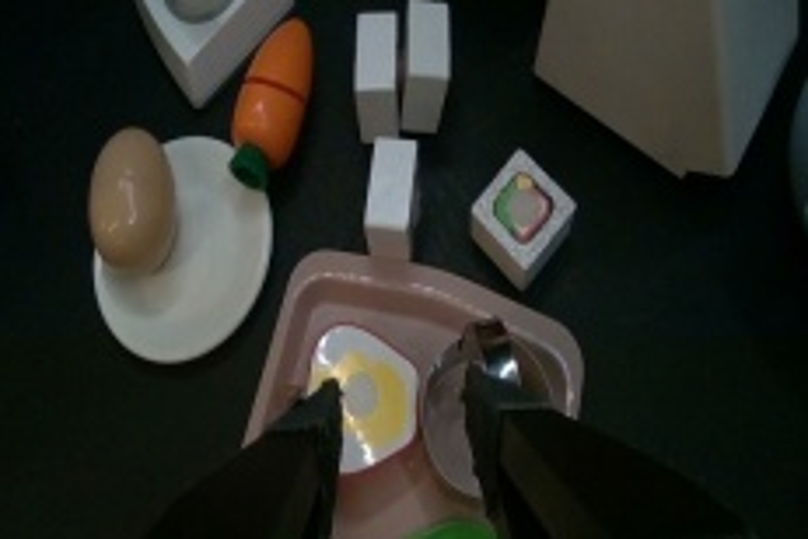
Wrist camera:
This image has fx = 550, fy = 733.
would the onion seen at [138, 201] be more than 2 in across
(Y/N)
N
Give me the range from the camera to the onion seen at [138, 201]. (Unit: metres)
0.244 m or so.
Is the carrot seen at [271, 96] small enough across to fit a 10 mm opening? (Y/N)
N
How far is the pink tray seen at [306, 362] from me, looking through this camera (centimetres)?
Somewhere near 26.2 cm.
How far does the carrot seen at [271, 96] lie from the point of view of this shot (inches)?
Its depth is about 10.2 in.
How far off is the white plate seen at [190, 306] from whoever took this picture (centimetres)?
It's roughly 26.9 cm from the lens.
